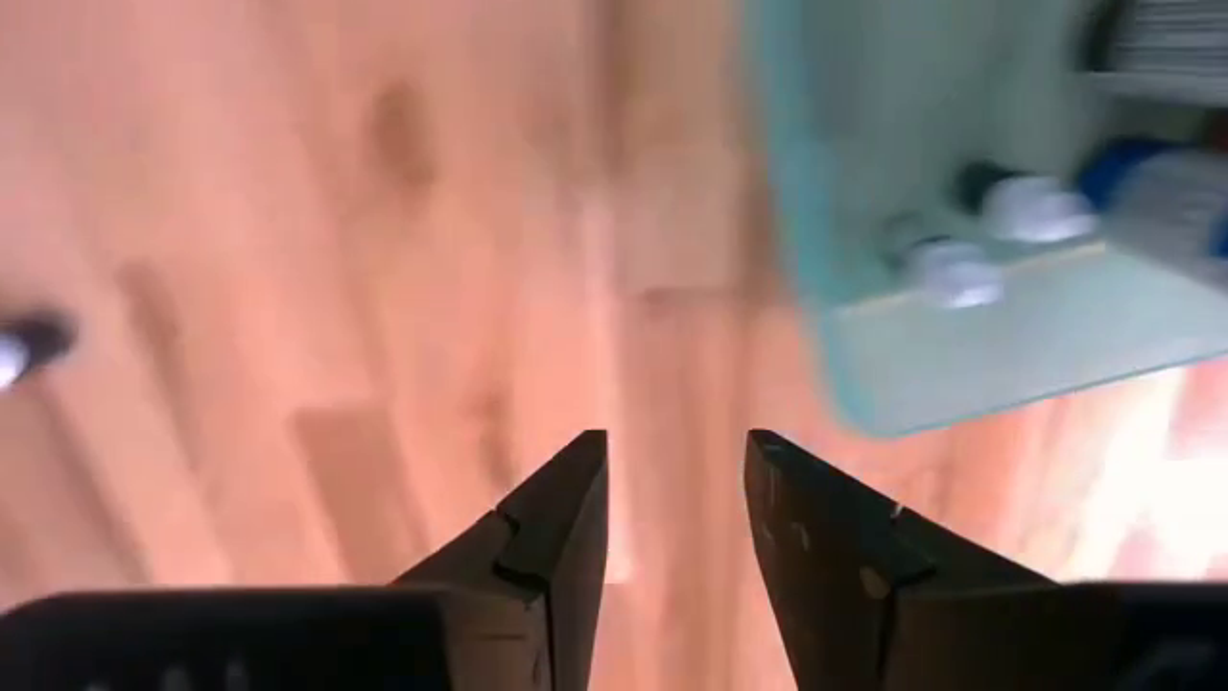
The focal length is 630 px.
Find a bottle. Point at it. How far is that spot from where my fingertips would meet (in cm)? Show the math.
Where the fingertips would meet: pixel (684, 454), depth ≈ 10.9 cm
Bottle: pixel (941, 262), depth ≈ 21.8 cm
Forward = object depth - fingertip depth = 21.8 - 10.9 = 10.9 cm
Right of the fingertips ≈ 10.1 cm
Down from the fingertips ≈ -4.9 cm
Distance = √(forward² + right² + down²) = √(10.9² + 10.1² + (-4.9)²) = 15.6 cm
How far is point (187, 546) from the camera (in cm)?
27.4
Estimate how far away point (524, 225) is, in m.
0.21
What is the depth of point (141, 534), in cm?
27.0
